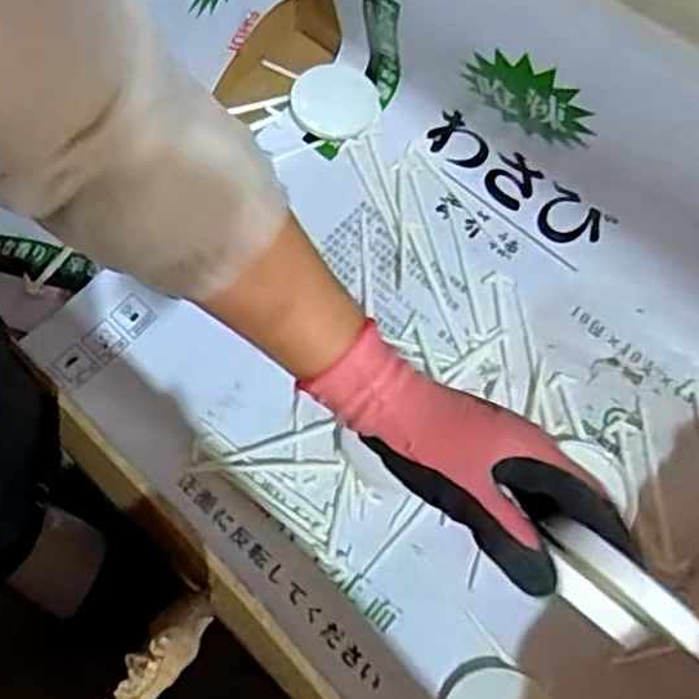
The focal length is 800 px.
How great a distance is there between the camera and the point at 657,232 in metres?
0.70

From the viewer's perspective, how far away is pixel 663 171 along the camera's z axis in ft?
2.03

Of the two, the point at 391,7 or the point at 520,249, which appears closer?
the point at 391,7

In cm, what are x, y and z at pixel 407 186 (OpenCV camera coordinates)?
(5.2, -15.4, 75.3)

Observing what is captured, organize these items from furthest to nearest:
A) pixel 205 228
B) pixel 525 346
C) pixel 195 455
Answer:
pixel 525 346
pixel 195 455
pixel 205 228

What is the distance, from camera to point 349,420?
1.378 ft

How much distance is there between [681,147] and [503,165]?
0.17m

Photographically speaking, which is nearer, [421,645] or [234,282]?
[234,282]

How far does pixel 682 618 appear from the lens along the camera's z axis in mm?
401

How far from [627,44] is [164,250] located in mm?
337

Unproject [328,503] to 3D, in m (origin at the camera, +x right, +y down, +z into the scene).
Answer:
(-0.020, 0.118, 0.660)

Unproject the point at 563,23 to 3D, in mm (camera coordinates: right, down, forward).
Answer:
(143, -222, 548)

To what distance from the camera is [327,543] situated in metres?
0.65

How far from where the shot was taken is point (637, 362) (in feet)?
2.38

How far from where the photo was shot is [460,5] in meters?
0.59

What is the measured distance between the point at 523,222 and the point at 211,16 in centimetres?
33.3

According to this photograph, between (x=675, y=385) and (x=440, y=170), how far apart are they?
0.873 feet

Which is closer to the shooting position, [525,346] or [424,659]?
[424,659]

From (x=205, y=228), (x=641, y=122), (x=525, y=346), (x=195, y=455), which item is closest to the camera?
(x=205, y=228)

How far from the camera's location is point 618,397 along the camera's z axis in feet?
2.34

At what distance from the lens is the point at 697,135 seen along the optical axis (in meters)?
0.57

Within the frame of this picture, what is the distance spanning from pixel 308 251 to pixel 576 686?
0.40 meters

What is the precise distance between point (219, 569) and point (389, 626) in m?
0.27
